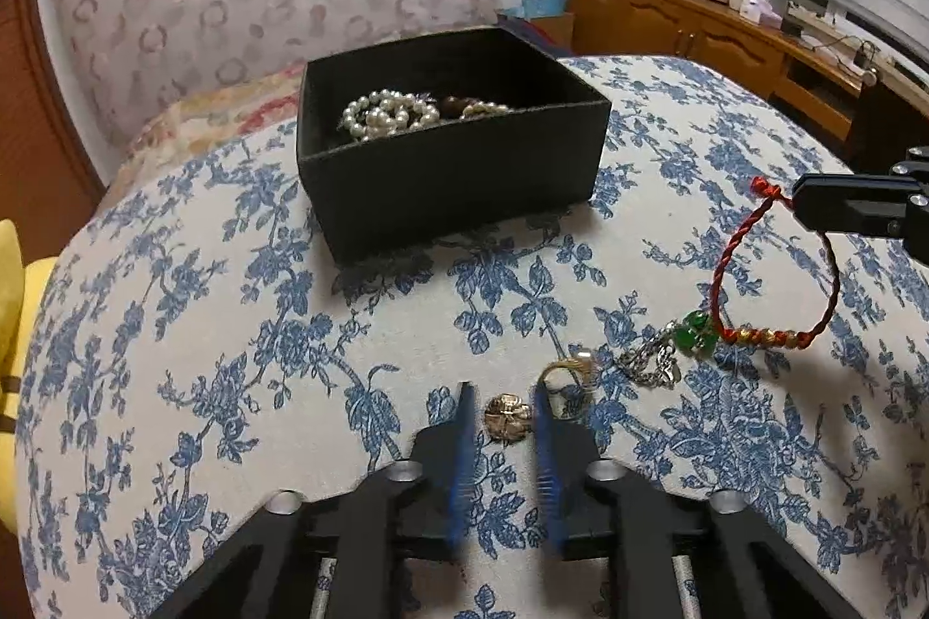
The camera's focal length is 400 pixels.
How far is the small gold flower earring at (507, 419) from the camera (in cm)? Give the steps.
Physical size ~ 1.7 cm
Opposite edges: (507, 393), (507, 444)
Apparent size = 444 - 393 = 51 px
Distance = focal length * physical size / apparent size = 400 * 1.7 / 51 = 13.3 cm
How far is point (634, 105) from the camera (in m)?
0.271
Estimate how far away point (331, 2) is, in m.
1.376
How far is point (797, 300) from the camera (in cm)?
16.2
